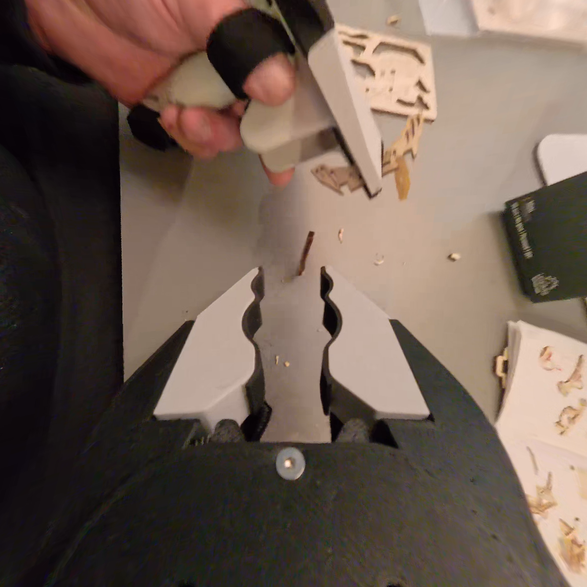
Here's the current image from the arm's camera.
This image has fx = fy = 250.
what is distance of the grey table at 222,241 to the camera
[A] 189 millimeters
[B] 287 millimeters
[A]
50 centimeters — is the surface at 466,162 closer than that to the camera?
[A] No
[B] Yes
[B]
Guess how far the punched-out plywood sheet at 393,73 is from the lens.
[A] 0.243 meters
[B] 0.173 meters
[A]
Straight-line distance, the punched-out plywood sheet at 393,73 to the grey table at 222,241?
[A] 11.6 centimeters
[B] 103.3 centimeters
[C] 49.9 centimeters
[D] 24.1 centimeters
[D]
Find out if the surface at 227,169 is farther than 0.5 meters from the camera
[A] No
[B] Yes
[A]
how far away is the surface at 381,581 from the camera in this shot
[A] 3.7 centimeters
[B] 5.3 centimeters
[A]
